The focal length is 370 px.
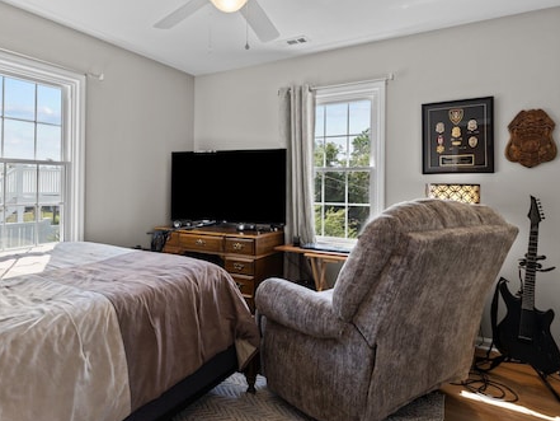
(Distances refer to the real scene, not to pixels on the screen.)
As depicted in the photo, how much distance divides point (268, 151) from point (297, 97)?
618mm

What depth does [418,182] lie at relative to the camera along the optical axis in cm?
333

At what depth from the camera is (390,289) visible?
1.64 metres

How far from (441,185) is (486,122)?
60cm

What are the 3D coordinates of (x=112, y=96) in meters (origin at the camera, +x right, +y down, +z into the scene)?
(-1.62, -1.11, 3.44)

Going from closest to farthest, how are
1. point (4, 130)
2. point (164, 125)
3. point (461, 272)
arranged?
point (461, 272), point (4, 130), point (164, 125)

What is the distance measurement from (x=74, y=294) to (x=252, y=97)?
306 cm

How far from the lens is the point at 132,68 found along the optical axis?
143 inches

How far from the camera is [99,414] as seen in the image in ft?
4.53

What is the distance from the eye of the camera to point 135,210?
12.3 ft

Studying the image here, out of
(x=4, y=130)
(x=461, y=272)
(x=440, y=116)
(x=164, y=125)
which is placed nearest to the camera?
(x=461, y=272)

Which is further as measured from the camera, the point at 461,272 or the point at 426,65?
the point at 426,65

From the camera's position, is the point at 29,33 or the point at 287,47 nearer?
the point at 29,33

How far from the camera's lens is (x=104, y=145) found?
3.39m

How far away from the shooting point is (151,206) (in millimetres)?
3957

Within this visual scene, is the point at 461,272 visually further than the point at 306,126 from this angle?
No

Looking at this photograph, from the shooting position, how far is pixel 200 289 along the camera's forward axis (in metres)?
1.97

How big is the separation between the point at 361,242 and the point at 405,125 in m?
2.09

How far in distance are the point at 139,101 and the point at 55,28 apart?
3.25 ft

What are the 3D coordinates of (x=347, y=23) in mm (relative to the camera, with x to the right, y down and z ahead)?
(556, -1562, 3065)

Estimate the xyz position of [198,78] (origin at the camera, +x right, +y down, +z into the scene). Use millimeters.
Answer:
(-1012, -1638, 4463)

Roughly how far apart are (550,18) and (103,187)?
3.93 meters

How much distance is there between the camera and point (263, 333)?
218 centimetres
